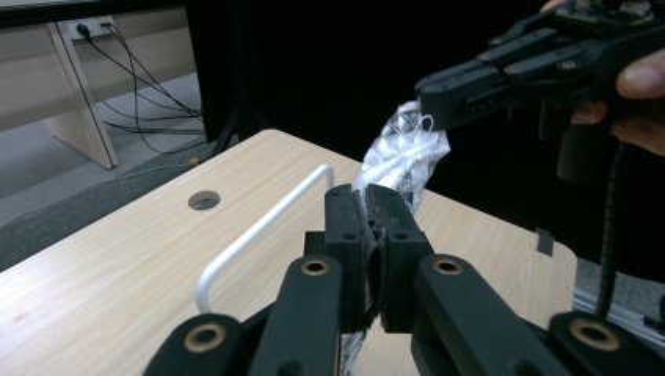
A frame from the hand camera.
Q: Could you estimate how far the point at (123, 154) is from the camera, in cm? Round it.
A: That's 171 centimeters.
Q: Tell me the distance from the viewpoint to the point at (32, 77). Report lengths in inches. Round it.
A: 49 inches, roughly.
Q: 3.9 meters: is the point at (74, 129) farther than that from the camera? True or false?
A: False
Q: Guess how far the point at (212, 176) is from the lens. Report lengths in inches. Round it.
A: Depth: 23 inches.
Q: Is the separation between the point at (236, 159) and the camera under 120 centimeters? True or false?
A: True
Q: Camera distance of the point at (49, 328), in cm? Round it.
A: That's 36 centimeters.
